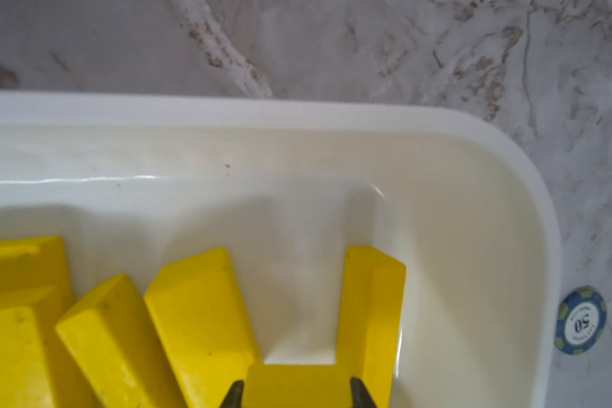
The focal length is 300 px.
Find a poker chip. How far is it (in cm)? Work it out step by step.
Position in the image: (581, 321)
Endpoints: (577, 354), (586, 286)
Size in pixels = √((586 - 577)² + (354 - 286)²) = 69 px
Physical size ≈ 4.2 cm
Distance = focal length × physical size / size in pixels = 300 × 4.2 / 69 = 18.3 cm
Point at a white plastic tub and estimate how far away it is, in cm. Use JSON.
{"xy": [152, 178], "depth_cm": 11.7}
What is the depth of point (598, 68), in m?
0.160
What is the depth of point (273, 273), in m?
0.136
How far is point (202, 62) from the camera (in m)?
0.118
